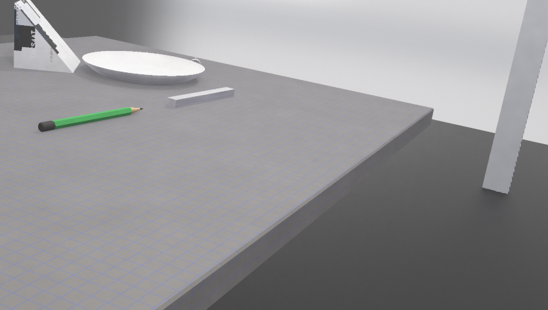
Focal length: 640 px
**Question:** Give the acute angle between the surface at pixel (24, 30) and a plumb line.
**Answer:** Approx. 0°.

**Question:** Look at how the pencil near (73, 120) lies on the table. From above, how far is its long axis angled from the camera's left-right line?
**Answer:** Approx. 58°.

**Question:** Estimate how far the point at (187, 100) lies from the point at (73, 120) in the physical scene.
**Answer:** Approx. 185 mm.

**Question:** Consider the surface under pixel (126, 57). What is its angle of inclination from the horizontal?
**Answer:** Approx. 39°.

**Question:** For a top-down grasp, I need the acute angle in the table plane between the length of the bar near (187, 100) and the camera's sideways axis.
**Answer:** Approx. 58°.

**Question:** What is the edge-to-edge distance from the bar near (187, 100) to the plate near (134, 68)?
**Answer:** Approx. 55 mm.

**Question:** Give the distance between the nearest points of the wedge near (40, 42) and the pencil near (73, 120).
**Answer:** Approx. 219 mm.

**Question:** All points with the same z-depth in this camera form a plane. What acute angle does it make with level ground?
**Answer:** Approx. 73°.

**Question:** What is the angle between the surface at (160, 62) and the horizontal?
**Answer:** Approx. 36°.

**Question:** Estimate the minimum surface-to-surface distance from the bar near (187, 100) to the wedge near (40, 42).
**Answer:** Approx. 200 mm.

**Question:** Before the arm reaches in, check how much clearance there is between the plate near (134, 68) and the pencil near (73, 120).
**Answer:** Approx. 136 mm.

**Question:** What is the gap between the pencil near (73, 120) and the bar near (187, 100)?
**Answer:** Approx. 52 mm.

